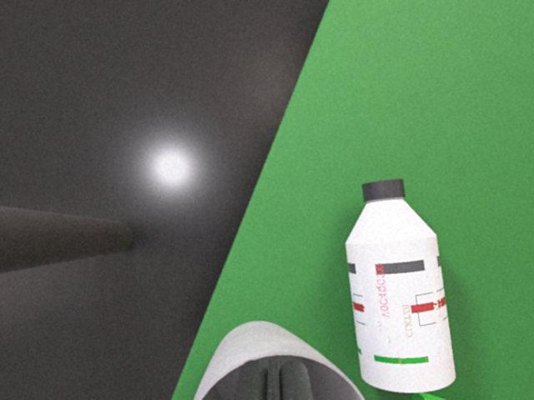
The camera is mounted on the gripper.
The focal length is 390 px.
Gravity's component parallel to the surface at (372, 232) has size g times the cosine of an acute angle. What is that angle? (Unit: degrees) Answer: 35
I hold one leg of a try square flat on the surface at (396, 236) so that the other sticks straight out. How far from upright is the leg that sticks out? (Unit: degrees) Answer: 36
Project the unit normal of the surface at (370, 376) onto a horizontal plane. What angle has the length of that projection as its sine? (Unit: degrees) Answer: 72
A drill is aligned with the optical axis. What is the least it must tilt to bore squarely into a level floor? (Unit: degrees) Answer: 8
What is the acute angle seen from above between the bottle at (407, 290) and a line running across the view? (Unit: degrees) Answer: 84
